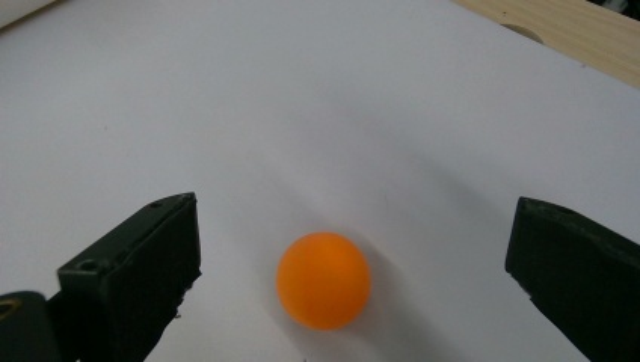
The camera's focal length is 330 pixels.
Query: Edge to edge, how wide is the small orange ball at (325, 281)? Tell me briefly.
Result: About 3.8 cm.
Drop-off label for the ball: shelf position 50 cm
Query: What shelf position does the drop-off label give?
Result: 50 cm
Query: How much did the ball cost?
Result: The photo doesn't show what the ball cost, so I can't tell.
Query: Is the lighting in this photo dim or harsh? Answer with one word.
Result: Dim
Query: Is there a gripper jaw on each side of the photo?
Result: Yes, there is a dark jaw on the left and another on the right.
